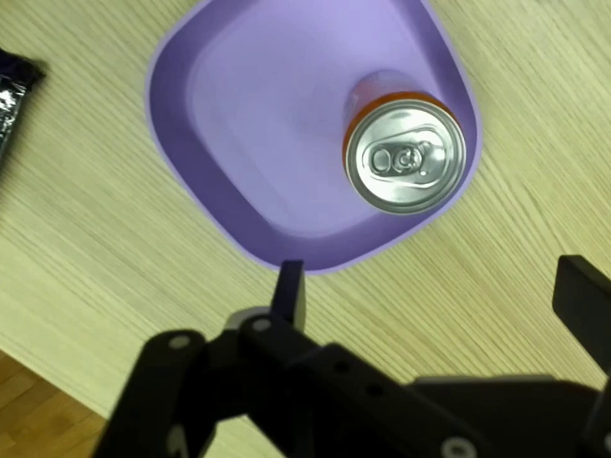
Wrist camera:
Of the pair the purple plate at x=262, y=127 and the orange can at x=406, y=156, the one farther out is the purple plate.
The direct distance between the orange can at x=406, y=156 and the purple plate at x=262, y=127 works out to 13.5 cm.
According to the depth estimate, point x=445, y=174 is 20.7 cm from the camera.
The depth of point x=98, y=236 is 36.2 cm.
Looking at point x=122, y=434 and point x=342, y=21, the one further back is point x=342, y=21.
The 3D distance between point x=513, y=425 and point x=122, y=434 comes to 6.7 cm.
